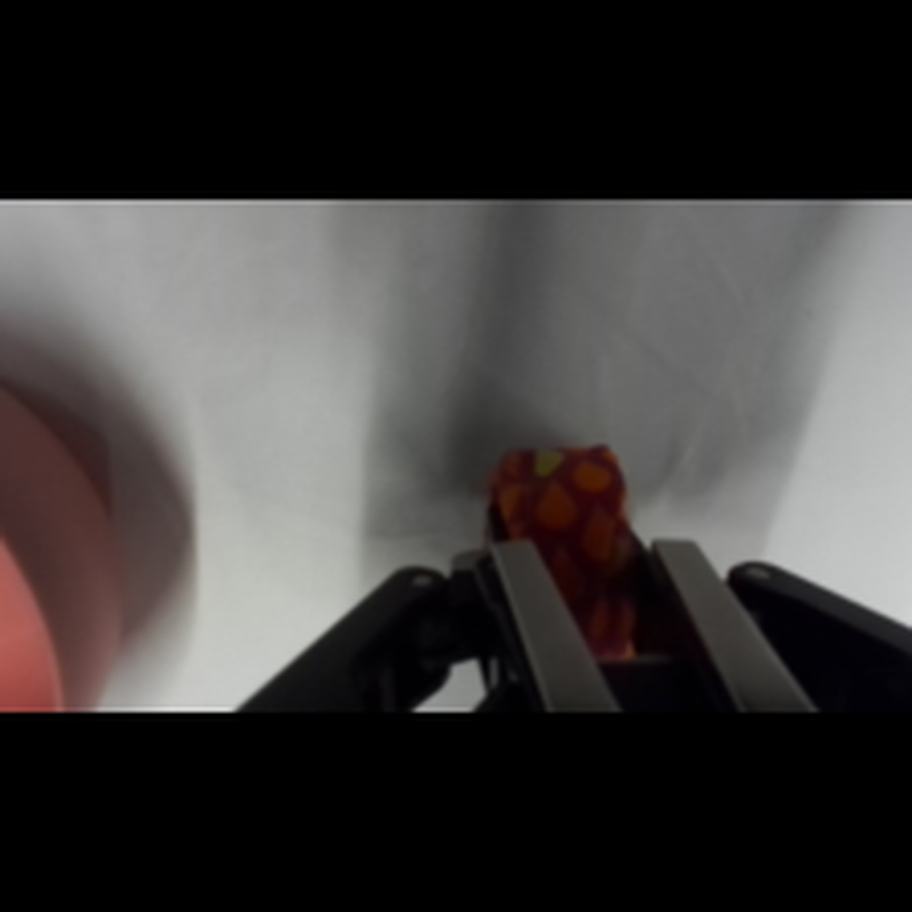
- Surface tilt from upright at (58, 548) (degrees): 14
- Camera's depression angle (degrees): 75
